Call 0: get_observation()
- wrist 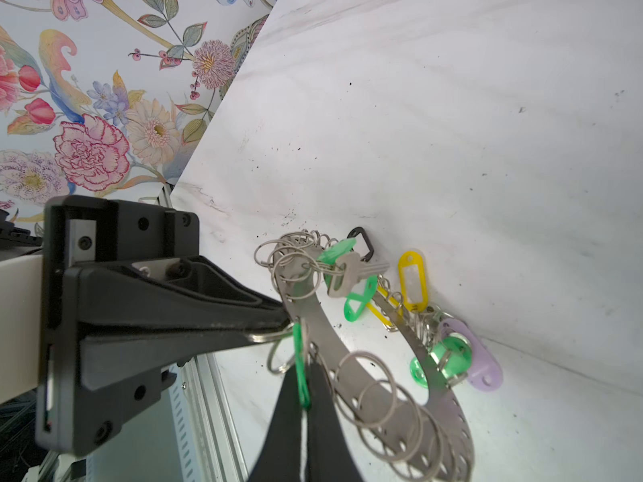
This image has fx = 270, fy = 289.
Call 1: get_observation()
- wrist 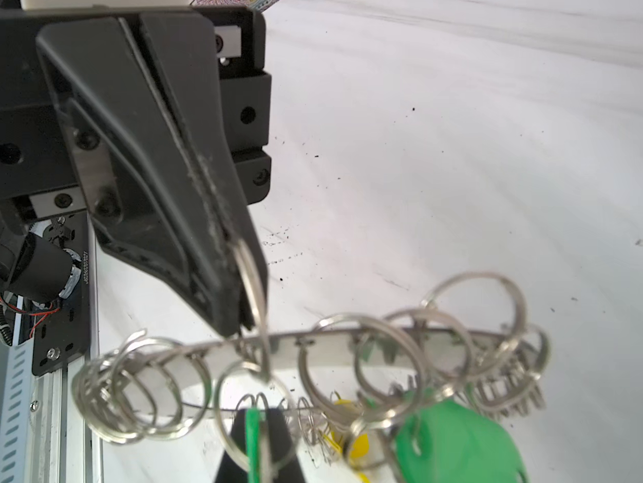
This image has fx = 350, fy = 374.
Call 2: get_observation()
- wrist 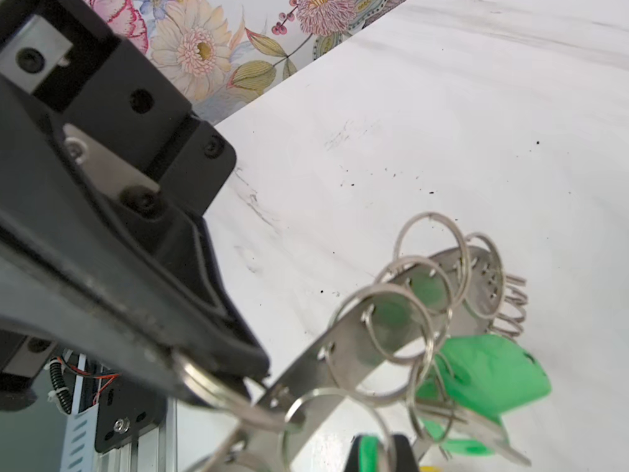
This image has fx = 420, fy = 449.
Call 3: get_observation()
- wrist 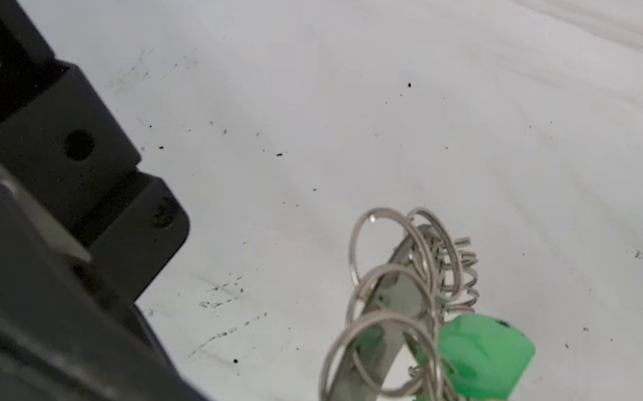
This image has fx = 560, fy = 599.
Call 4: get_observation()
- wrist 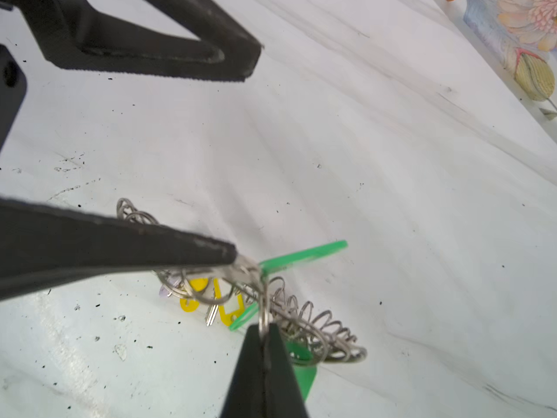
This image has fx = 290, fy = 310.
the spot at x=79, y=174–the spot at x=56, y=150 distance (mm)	33
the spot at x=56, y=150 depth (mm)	267
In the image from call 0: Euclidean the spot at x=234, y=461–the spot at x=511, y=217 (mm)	375
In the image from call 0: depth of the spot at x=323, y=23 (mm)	387
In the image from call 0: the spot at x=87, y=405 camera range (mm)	105
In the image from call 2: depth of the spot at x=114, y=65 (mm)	125
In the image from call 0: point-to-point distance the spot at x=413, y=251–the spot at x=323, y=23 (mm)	350
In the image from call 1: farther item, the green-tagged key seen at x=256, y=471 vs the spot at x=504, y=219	spot at x=504, y=219
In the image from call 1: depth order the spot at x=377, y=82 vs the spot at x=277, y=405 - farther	spot at x=377, y=82
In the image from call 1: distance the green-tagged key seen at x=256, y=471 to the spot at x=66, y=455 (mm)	331
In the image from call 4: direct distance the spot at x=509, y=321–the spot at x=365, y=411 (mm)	176
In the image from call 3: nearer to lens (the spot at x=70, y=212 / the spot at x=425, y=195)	spot at x=70, y=212
